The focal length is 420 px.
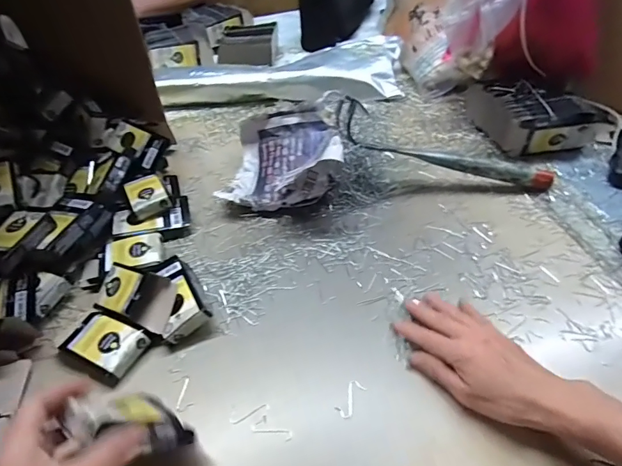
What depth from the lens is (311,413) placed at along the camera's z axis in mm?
391

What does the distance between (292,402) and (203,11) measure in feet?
3.109

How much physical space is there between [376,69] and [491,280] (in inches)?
18.79

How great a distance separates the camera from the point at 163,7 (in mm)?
1173

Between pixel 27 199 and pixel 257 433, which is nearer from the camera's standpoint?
pixel 257 433

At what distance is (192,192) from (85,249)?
171 mm

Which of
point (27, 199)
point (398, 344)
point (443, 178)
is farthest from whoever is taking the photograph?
point (443, 178)

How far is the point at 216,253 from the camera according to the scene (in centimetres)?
54.1

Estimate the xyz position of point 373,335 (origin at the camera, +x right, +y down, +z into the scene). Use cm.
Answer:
(6.5, 10.6, 44.3)

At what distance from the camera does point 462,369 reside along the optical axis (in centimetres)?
37.5

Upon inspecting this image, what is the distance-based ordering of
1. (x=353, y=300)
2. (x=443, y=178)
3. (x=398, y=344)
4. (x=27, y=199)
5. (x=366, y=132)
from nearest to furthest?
(x=398, y=344) < (x=353, y=300) < (x=27, y=199) < (x=443, y=178) < (x=366, y=132)

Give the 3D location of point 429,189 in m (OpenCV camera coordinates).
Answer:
(0.171, -0.063, 0.611)

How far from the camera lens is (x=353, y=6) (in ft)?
3.294

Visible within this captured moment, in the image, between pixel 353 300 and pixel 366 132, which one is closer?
pixel 353 300

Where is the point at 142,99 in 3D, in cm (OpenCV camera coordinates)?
(-27.1, -21.5, 67.4)

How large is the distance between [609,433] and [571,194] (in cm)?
36.0

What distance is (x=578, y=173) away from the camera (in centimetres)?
60.6

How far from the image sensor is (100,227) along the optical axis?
0.537 metres

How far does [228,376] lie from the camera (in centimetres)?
42.4

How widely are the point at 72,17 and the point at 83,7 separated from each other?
2.5 cm

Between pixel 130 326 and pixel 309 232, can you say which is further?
pixel 309 232

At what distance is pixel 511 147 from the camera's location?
62.9cm

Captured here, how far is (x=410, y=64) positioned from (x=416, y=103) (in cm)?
11.3
